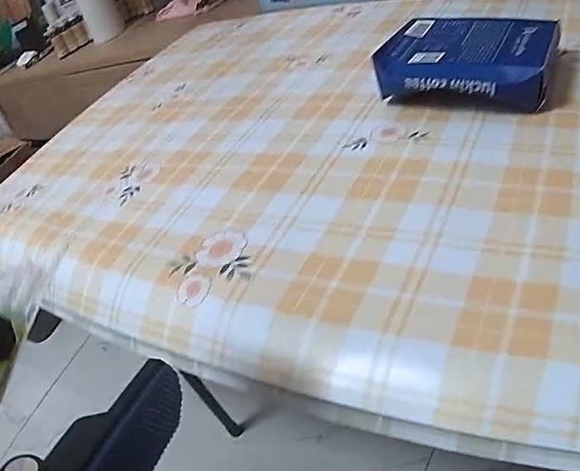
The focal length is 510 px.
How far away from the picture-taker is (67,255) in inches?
16.77

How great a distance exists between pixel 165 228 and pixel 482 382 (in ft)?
0.897

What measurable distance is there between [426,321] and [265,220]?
154 millimetres

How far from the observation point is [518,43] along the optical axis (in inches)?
14.94

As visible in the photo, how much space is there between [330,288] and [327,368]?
5.2 cm

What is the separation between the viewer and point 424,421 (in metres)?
0.233

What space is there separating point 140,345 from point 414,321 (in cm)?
20.2

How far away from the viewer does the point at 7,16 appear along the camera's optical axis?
1.768 meters

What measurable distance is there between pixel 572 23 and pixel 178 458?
2.858 feet

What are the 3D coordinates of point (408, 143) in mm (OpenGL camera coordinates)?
(91, 72, -385)

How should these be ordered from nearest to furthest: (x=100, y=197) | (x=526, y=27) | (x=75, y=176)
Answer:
(x=526, y=27) < (x=100, y=197) < (x=75, y=176)

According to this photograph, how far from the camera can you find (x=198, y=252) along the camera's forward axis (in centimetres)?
36.6

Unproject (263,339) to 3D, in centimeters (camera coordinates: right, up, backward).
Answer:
(-1.6, -6.0, -29.3)

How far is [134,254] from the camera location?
39.1 centimetres

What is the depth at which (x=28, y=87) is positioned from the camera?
1.431m

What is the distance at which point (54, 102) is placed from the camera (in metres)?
1.399

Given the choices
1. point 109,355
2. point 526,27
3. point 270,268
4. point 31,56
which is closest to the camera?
point 270,268

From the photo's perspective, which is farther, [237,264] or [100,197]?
[100,197]

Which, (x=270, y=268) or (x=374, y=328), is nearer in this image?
(x=374, y=328)

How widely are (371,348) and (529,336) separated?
0.081 m

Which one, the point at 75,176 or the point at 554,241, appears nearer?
the point at 554,241

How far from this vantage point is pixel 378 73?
420mm

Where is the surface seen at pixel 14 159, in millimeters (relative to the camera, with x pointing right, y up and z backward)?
(-667, 171, -1083)
